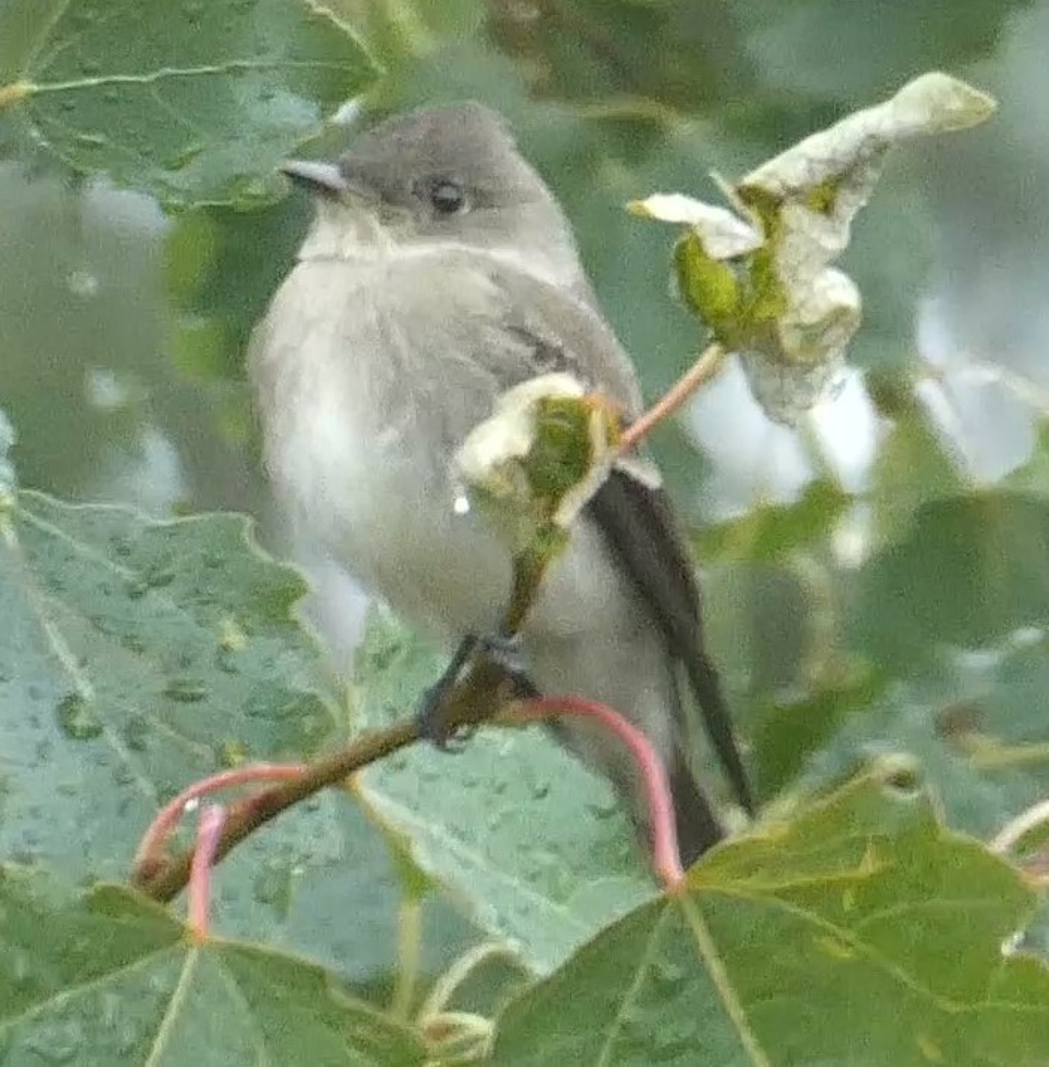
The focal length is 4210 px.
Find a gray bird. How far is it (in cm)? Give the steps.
Position in the image: (423, 378)
Endpoints: (339, 163), (691, 855)
Span in the image = √((691 - 339)² + (855 - 163)²) = 776 px
Physical span ≈ 12.3 cm
Depth = focal length × physical span / span in the image = 4210 × 12.3 / 776 = 66.7 cm
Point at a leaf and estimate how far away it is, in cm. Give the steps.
Position in the image: (499, 815)
Endpoints: (358, 654), (603, 922)
Span in the image = √((603 - 358)² + (922 - 654)²) = 363 px
Physical span ≈ 4.8 cm
Depth = focal length × physical span / span in the image = 4210 × 4.8 / 363 = 55.7 cm
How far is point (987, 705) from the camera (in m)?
0.682
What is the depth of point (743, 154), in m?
0.649
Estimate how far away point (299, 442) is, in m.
0.648
